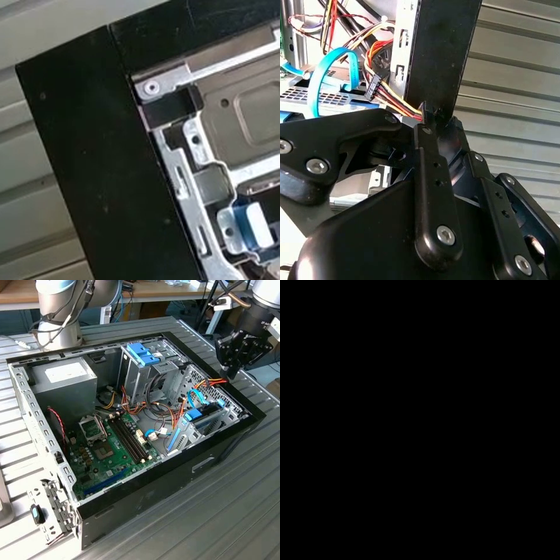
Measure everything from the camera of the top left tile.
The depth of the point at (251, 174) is 18.5 cm.
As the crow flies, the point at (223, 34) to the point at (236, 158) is 17.5 cm.
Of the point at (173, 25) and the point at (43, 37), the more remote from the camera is the point at (43, 37).
